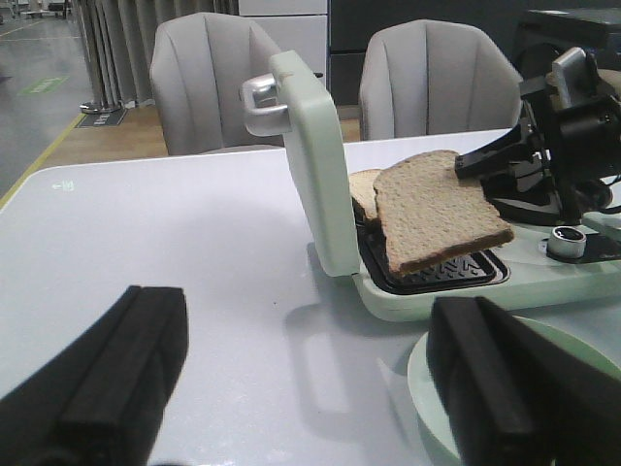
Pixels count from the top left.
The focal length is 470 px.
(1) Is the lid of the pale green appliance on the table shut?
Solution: No, the lid is raised.
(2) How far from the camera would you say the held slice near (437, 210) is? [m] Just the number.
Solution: 0.44
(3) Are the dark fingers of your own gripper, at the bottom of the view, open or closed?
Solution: Your gripper is open.
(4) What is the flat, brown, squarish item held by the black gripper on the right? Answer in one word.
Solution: Bread
